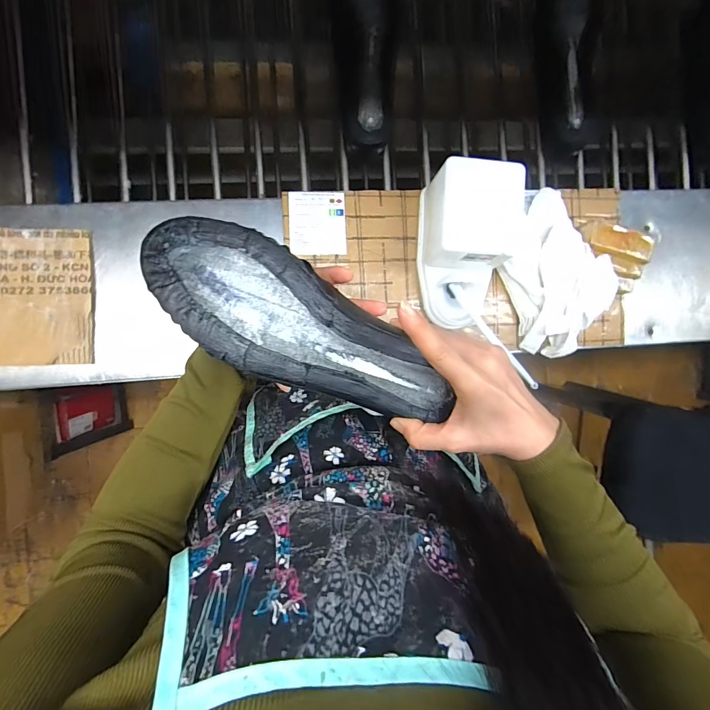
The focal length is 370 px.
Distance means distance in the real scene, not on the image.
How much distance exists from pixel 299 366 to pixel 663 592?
0.32 metres

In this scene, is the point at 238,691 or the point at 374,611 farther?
the point at 374,611

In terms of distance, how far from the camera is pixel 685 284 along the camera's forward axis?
58.7 centimetres

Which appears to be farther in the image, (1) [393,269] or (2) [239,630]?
(1) [393,269]

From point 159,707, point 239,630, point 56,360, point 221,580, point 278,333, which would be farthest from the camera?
point 56,360

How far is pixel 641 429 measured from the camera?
0.81 m

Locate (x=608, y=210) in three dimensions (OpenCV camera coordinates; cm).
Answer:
(38.0, -21.7, 54.8)

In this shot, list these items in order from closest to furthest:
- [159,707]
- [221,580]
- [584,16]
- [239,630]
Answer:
1. [159,707]
2. [239,630]
3. [221,580]
4. [584,16]

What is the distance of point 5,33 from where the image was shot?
51.7cm

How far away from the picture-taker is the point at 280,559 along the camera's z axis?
0.587ft

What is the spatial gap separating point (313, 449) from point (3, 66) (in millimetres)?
700

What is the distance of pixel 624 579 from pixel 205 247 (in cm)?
40.3

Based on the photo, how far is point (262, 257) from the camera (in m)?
0.27

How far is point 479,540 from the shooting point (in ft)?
0.67

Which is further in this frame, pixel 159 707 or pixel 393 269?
pixel 393 269

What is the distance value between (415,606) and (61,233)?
22.84 inches

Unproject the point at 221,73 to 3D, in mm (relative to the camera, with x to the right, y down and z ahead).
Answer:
(-285, -603, 781)

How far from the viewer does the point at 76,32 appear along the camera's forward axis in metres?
0.66

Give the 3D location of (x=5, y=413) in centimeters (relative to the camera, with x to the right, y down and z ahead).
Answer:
(-71.2, 11.9, 74.4)

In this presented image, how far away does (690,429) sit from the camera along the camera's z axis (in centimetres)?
80.1

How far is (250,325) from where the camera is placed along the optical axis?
0.881 feet

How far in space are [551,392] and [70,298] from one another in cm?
114.6

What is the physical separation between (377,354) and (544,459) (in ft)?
0.48
